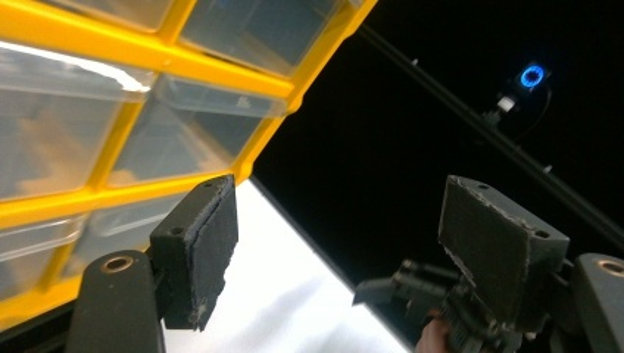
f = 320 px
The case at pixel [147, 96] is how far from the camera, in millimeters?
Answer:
151mm or so.
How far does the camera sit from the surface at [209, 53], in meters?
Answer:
The camera is 0.172m from the surface at [209, 53].
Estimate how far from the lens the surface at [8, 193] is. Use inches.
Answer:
Roughly 5.7in from the viewpoint.
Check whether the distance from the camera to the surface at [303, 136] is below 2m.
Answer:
yes
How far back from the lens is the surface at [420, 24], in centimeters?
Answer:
118.9cm from the camera.
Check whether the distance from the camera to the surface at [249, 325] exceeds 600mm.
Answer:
no
